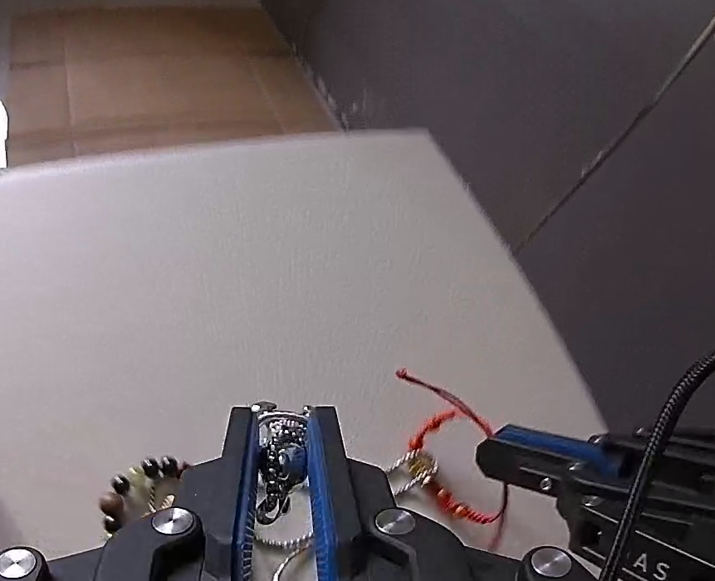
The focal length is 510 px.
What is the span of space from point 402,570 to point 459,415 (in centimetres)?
19.8

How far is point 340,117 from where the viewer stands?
1083mm

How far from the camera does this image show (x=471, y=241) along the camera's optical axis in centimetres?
33.5

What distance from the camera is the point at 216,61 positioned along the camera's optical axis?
3.465ft

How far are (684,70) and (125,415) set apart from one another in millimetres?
647

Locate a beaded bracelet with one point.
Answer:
[143,485]

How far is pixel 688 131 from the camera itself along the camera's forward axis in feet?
1.619

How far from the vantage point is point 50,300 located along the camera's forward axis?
0.671ft

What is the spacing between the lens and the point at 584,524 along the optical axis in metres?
0.147

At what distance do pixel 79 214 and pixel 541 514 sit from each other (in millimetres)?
294

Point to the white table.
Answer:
(110, 295)

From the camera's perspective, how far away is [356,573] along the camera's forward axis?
7.0 centimetres

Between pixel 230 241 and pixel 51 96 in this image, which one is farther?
pixel 51 96

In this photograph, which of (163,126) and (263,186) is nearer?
(263,186)

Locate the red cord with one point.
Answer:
(443, 417)

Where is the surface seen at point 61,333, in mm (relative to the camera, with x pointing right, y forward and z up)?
(-131, 199, -19)

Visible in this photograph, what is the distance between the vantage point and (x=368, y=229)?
306mm

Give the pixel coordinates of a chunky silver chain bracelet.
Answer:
(281, 465)

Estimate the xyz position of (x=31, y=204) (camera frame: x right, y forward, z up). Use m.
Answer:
(-0.168, 0.224, 0.046)

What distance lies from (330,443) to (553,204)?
66.8cm

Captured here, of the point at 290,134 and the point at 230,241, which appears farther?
the point at 290,134
